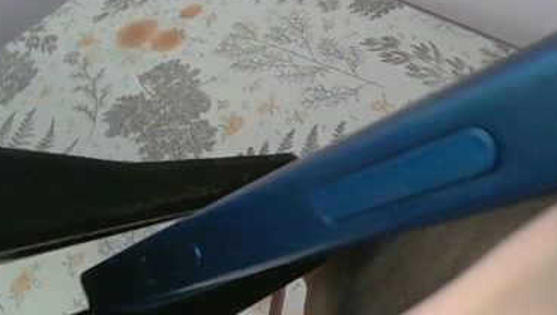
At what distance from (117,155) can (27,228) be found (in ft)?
1.405

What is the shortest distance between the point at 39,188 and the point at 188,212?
0.023m

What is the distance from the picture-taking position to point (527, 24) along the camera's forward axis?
43.2 centimetres

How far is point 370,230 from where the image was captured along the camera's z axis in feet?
0.203

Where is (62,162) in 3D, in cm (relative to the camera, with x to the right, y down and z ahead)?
(-3.2, 0.1, 10.2)

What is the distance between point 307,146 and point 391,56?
100 millimetres

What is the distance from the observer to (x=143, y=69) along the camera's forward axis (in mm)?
573

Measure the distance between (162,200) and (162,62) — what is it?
1.580ft

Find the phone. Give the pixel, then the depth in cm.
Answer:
[554, 135], 4.6 cm

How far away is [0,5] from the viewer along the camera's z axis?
0.703 m

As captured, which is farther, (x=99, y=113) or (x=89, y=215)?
(x=99, y=113)

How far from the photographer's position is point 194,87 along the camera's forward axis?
1.765 ft

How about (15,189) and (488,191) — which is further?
(15,189)

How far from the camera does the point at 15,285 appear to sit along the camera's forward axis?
0.465m

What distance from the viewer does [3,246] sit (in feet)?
0.310

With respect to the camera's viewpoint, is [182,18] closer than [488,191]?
No

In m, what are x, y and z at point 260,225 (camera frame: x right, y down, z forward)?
(-0.002, 0.008, 0.072)

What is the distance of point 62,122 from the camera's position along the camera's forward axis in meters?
0.565
